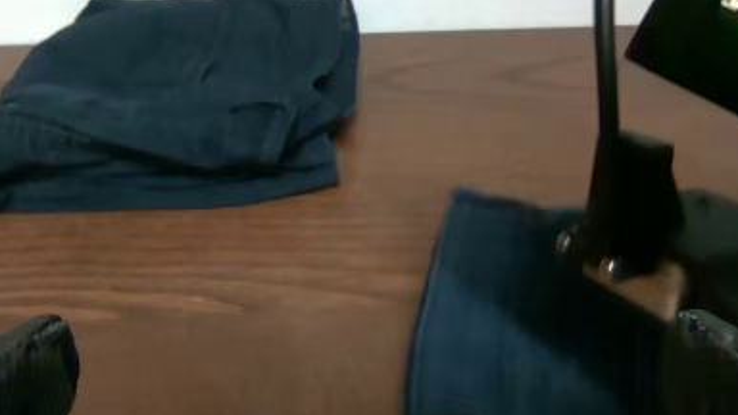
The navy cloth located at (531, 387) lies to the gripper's right.
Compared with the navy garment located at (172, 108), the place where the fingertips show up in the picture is lower.
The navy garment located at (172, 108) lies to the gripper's left.
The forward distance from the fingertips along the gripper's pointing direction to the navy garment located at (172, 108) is 275 millimetres.
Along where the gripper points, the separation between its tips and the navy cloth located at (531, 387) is 122 millimetres.
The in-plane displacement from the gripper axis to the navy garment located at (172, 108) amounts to 121 millimetres to the left and 85 millimetres down.
